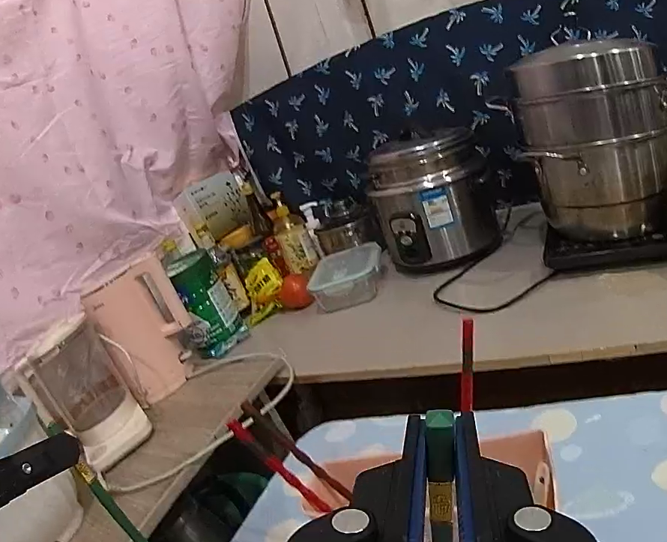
[request] Let me know whether the point at column 317, row 229 is farther from the camera than 300 cm.
[reply] nope
[request] Let me know whether the point at column 297, row 204 is farther from the camera than 250 cm.
[reply] nope
[request] Let me know whether the point at column 97, row 336 is farther from the camera than 100 cm.
[reply] nope
